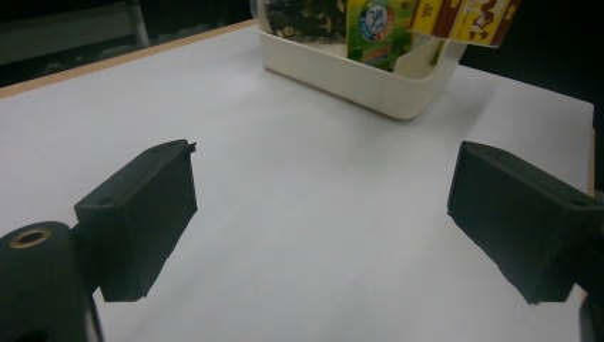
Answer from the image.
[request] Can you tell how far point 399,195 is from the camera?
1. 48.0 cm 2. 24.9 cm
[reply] 2. 24.9 cm
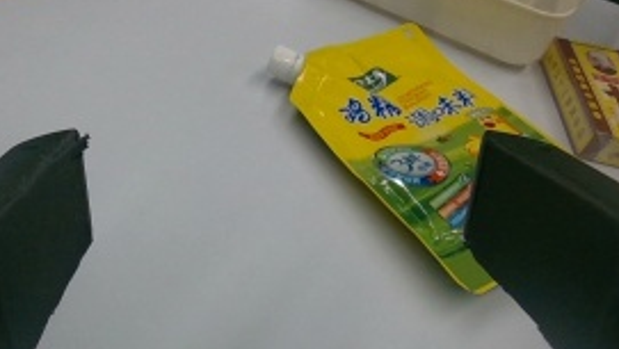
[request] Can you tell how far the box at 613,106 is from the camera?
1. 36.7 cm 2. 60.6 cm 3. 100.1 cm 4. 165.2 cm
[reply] 1. 36.7 cm
